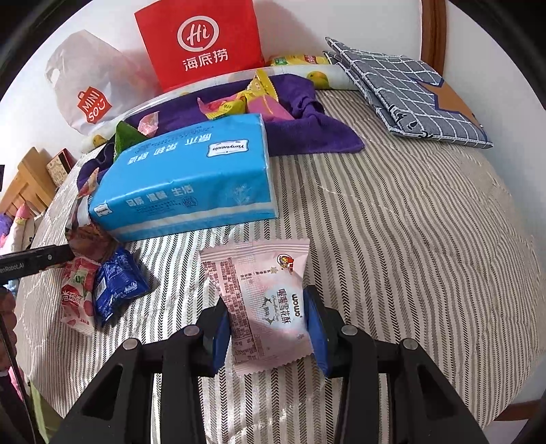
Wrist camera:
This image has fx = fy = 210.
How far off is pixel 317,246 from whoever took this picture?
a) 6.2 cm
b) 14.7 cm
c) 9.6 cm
b) 14.7 cm
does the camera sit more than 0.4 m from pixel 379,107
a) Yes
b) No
b) No
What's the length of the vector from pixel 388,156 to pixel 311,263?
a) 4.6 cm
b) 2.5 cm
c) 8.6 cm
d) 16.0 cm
d) 16.0 cm
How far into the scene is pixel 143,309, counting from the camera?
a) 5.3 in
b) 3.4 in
a) 5.3 in
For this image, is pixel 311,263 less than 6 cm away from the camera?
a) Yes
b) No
b) No
